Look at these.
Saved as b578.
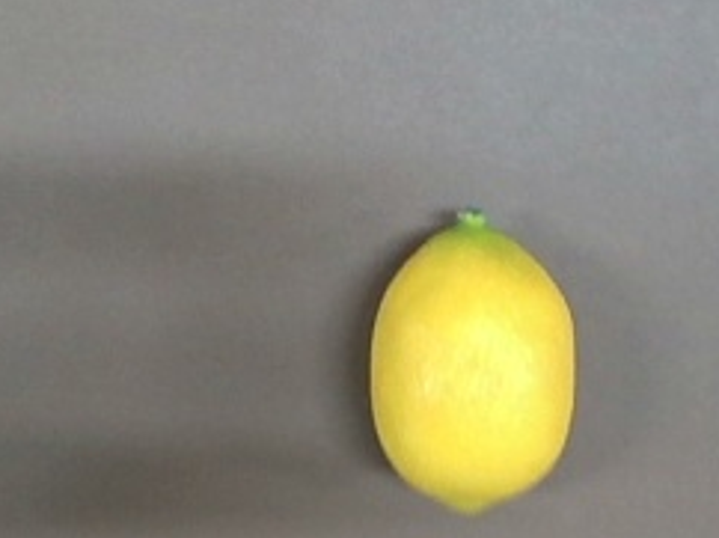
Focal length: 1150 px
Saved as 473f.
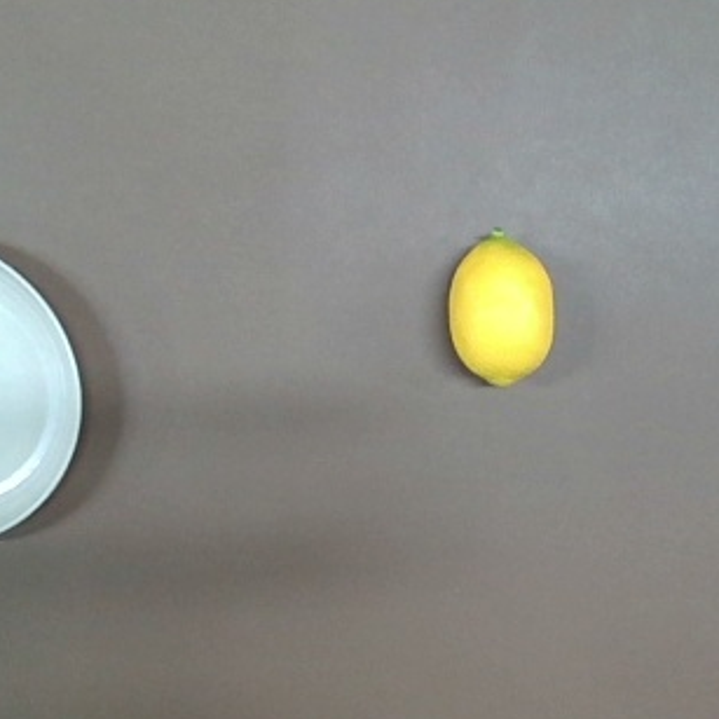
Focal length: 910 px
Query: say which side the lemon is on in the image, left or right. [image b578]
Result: right
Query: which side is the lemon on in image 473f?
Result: right
